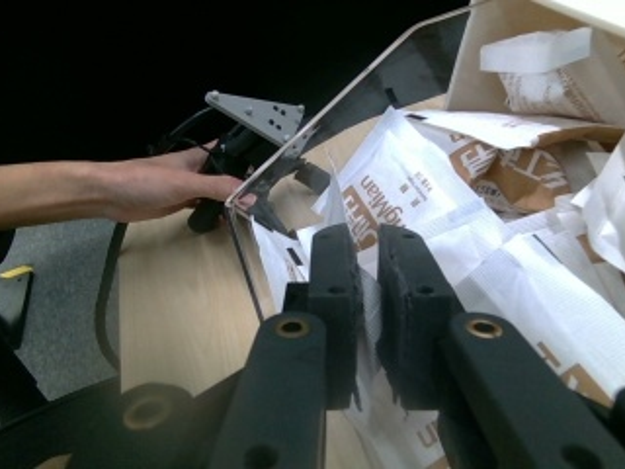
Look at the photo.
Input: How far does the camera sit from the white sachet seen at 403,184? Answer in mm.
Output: About 142 millimeters
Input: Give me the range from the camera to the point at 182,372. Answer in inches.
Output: About 13.6 inches
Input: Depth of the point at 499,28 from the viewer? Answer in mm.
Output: About 147 millimeters
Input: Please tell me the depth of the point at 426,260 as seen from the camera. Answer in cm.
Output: About 8.7 centimeters
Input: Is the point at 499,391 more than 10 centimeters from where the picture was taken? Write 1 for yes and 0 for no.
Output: 0
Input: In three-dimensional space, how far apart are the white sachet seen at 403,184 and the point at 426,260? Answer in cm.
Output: About 6.0 centimeters
